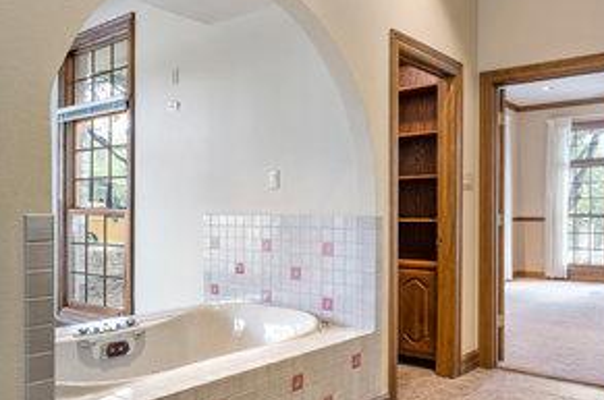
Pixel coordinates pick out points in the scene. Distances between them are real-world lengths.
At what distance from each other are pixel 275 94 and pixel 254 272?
3.86 ft

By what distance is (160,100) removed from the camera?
14.4 ft

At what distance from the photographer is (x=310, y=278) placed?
3.27 metres

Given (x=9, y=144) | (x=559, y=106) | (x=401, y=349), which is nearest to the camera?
(x=9, y=144)

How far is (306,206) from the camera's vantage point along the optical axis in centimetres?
341

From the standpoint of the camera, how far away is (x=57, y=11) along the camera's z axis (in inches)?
65.7

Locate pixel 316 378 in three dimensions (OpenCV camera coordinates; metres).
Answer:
(0.07, 0.84, 2.59)

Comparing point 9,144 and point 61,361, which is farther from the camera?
point 61,361

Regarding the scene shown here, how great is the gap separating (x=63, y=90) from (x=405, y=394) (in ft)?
13.8

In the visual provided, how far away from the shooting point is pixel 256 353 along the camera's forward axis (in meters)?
2.50

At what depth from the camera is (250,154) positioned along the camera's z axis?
149 inches

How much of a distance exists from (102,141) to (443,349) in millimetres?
3441

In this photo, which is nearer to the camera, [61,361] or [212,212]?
[61,361]

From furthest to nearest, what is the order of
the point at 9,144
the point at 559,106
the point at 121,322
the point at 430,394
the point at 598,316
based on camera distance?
the point at 559,106
the point at 598,316
the point at 430,394
the point at 121,322
the point at 9,144

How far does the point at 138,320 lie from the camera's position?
9.51 feet

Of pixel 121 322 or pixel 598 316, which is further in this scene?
pixel 598 316

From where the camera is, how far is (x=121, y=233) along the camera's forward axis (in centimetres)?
485

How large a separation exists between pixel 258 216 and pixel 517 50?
83.7 inches

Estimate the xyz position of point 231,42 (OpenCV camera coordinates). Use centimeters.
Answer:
(-50, -110, 393)

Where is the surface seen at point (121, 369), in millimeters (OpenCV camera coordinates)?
(-889, 839, 2690)

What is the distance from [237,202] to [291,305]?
0.87 m

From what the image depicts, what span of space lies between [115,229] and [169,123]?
4.03 feet

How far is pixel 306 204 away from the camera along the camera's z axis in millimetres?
3416
